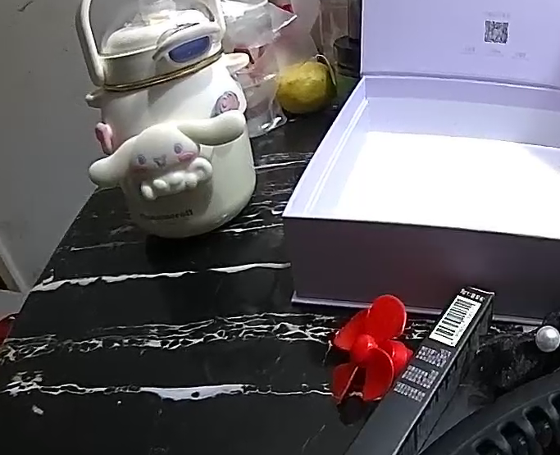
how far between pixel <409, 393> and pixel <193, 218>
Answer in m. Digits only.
0.197
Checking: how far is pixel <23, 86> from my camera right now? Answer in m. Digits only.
0.699
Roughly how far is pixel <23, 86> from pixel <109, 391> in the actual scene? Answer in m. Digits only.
0.626
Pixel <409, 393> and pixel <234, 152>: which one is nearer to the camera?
pixel <409, 393>
